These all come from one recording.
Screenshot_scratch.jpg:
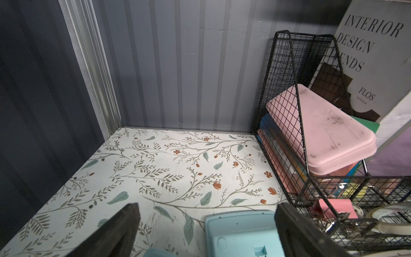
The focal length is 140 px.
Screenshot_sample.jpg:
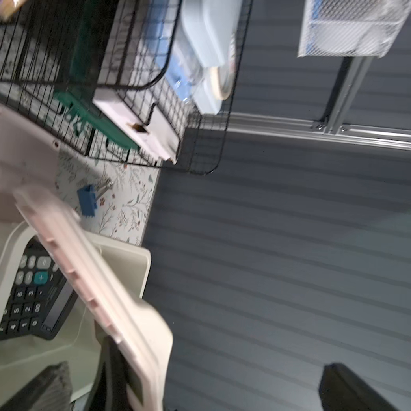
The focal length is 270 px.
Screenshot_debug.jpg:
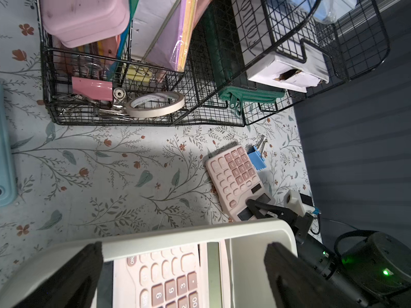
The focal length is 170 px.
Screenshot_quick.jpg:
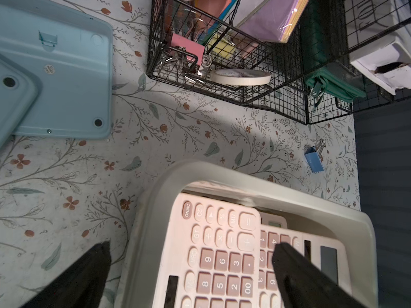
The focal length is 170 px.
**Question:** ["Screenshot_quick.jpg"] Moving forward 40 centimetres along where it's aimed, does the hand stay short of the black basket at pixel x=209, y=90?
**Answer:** No.

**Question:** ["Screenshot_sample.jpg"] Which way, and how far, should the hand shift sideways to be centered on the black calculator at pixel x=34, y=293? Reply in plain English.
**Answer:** Around 23.4 centimetres to the left.

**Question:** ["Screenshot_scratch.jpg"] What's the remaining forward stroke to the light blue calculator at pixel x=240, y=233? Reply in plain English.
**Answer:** Looks like 4.5 centimetres.

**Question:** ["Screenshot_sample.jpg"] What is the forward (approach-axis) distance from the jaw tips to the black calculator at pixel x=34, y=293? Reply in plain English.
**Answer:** That'd be 24.9 centimetres.

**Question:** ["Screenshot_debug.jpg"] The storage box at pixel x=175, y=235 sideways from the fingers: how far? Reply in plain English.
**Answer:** Best guess: 0.5 centimetres to the left.

